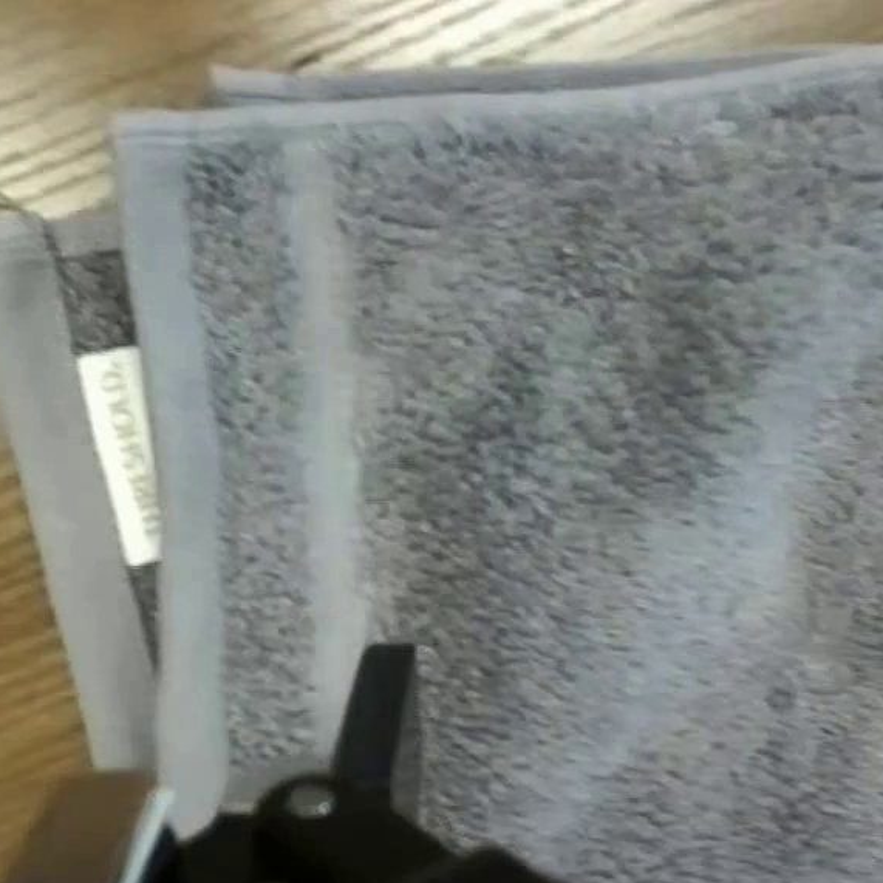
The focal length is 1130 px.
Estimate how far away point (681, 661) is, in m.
0.233
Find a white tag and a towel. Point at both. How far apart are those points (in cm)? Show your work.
White tag: pixel (109, 368), depth ≈ 20.9 cm
Towel: pixel (562, 327), depth ≈ 22.4 cm
Gap across the image ≈ 8.4 cm
Depth gap = 22.4 - 20.9 = 1.5 cm
Total distance = √(gap across the image² + depth gap²) = √(8.4² + 1.5²) = 8.5 cm
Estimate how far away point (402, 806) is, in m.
0.134
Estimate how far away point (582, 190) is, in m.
0.223
